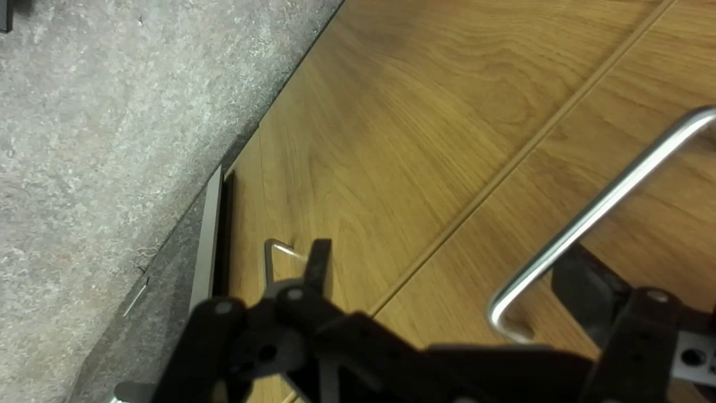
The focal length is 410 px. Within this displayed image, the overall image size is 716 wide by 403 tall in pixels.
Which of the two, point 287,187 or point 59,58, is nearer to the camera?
point 287,187

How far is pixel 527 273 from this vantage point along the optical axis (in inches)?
6.62

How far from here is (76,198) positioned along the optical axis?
34.66 inches

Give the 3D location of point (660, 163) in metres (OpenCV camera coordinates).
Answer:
(0.115, -0.015, 0.157)

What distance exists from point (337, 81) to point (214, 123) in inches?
17.83

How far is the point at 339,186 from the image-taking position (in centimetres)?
37.1

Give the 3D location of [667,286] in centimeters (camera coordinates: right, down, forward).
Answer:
(10.3, 2.8, 13.8)

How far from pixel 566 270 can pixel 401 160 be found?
172 mm

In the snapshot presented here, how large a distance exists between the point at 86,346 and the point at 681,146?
4.312 ft

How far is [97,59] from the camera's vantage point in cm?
75.8

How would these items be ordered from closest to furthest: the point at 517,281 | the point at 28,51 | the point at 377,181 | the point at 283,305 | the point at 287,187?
the point at 283,305 → the point at 517,281 → the point at 377,181 → the point at 287,187 → the point at 28,51

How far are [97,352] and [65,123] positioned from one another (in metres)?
0.580

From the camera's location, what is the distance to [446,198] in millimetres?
246

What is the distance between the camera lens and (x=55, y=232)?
2.973 ft

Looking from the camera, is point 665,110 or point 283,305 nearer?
point 283,305

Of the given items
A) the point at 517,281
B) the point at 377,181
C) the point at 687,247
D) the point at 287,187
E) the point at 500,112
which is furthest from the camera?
the point at 287,187

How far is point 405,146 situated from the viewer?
0.310 metres

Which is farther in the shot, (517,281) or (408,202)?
(408,202)

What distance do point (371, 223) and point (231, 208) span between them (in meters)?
0.407

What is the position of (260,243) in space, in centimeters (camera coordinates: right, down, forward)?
(-11.3, 4.7, 46.9)

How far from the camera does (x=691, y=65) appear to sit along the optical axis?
0.539ft

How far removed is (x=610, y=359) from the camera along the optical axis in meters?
0.083

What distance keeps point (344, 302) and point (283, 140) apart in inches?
14.23
